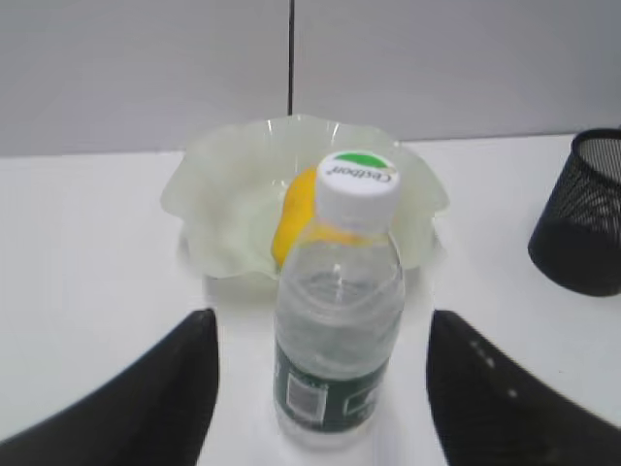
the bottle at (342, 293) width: 2 inches
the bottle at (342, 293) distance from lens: 8 inches
